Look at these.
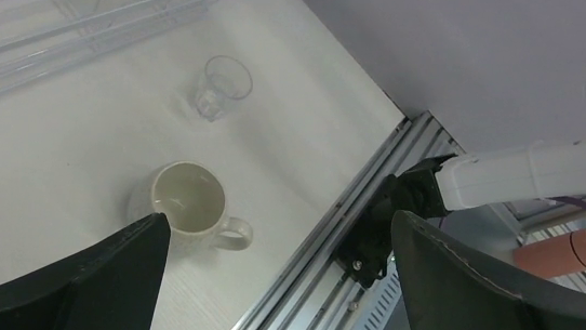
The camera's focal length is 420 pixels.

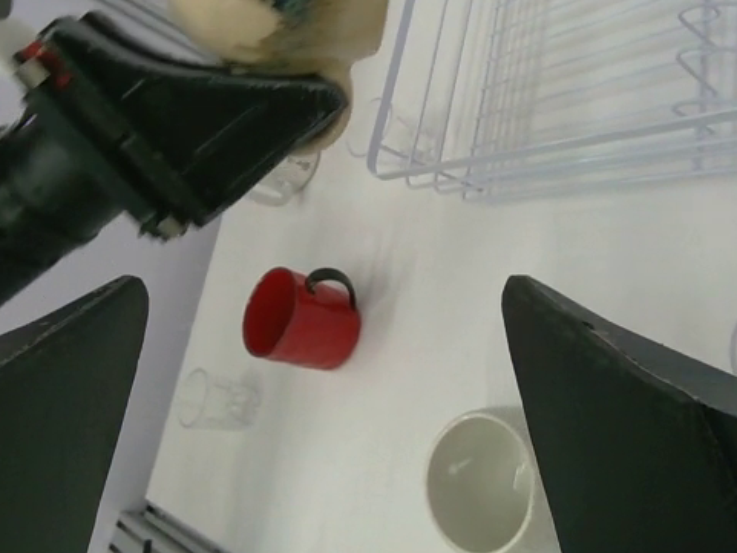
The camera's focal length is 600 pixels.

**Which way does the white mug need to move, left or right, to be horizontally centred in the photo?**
left

